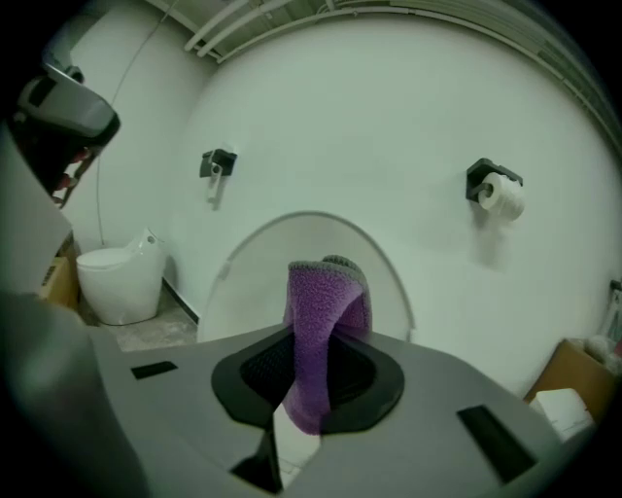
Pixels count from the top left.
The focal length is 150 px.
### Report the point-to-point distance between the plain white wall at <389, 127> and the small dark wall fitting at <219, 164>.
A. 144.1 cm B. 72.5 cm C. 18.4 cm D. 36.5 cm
B

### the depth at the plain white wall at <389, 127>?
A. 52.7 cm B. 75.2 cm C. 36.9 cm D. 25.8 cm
C

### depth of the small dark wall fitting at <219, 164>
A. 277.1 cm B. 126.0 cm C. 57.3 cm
C

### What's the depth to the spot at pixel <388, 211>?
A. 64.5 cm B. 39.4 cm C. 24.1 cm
B

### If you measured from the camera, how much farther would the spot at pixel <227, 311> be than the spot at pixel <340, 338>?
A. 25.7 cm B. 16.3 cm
B

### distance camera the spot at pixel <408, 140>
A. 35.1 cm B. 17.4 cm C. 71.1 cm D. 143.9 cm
A

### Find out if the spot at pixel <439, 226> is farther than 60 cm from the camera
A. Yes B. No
B

